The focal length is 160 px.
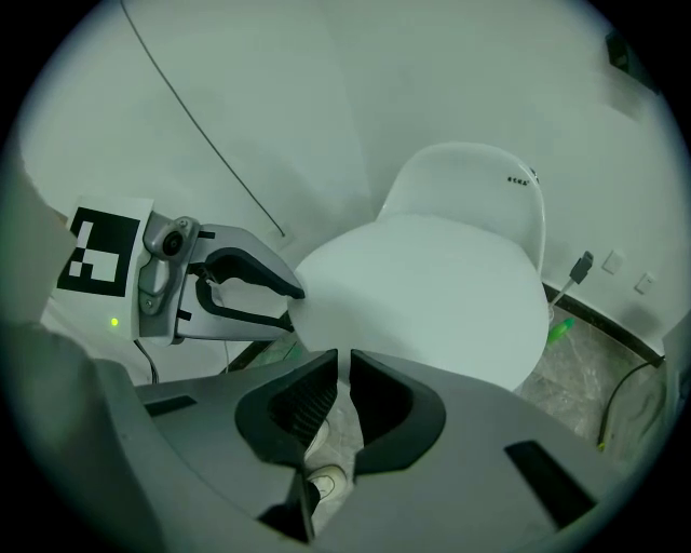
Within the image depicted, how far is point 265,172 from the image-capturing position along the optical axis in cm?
47.5

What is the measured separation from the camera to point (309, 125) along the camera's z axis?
505 mm

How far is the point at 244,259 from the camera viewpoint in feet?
0.417

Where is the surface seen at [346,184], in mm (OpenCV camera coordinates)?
(-4, -428, 743)

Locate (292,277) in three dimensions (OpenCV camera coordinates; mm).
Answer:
(-51, 5, 148)

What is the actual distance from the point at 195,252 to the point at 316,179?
2.100 feet

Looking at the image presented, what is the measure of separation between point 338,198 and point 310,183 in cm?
17.2

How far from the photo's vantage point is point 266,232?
566 mm

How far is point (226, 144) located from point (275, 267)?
0.529 meters

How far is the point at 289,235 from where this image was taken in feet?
2.109

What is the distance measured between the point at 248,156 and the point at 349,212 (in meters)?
0.531

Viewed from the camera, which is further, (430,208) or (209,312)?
(430,208)

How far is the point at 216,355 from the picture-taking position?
1.712 ft

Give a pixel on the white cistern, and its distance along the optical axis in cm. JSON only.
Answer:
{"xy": [464, 178], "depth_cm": 30.8}

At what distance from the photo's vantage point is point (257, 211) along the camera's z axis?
513mm

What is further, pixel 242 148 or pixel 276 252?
pixel 276 252

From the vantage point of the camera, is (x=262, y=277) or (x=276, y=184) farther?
(x=276, y=184)

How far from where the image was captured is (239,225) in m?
0.484

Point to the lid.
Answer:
[432, 293]
